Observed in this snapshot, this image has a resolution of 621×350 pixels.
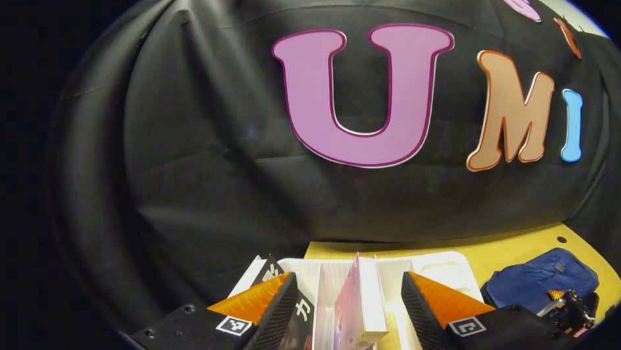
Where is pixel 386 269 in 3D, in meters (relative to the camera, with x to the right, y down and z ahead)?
(0.120, 0.179, 0.300)

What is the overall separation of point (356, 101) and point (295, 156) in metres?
0.179

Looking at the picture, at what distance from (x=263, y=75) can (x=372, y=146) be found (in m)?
0.272

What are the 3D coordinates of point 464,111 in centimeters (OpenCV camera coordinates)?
(27.1, -13.7, 28.9)

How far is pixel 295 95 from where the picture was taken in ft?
1.241

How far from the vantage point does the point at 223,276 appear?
0.484 m

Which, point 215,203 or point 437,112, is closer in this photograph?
point 437,112

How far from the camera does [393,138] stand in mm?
360

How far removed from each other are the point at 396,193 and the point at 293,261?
0.270 metres

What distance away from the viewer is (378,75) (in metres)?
0.312

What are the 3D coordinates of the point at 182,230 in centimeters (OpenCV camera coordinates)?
(-31.2, 14.0, 41.6)

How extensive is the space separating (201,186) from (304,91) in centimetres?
31.8

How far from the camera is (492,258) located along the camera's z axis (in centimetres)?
38.0

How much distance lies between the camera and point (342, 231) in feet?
1.793

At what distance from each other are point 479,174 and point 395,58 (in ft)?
1.070

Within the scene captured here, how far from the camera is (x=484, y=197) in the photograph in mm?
368

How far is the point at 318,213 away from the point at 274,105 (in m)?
0.310

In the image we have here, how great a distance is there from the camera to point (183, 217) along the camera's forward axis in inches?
16.38

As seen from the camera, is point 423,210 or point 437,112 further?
point 423,210

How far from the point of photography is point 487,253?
0.408 meters
